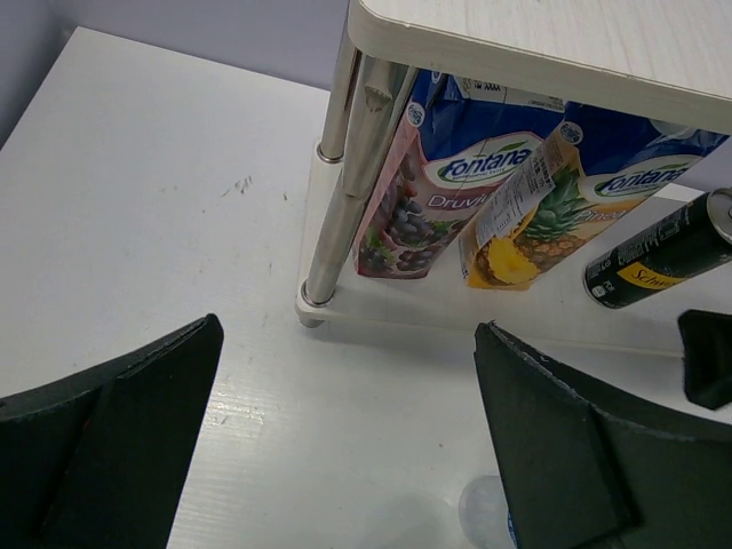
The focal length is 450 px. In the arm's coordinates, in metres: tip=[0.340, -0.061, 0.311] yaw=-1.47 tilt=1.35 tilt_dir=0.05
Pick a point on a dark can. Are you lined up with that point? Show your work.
Dark can: at (690, 243)
Where the gripper would land if lowered vertically: (284, 436)
Offset right in the image ≈ 0.294 m
Offset up in the image ≈ 0.135 m
Image right, in the arm's axes = (cos(yaw), sin(yaw)) = (cos(-1.47), sin(-1.47)) = (0.101, -0.995)
Image up, in the arm's axes = (-sin(yaw), cos(yaw)) = (0.995, 0.101)
Move = offset right × image right + offset up × image up = 0.294 × (0.101, -0.995) + 0.135 × (0.995, 0.101) = (0.164, -0.279) m
Target = tip + move = (0.340, -0.061) + (0.164, -0.279) = (0.504, -0.340) m
Length of the move = √(0.164² + (-0.279)²) = 0.324 m
Lined up (within 0.02 m)? 0.324 ≥ 0.02, so no
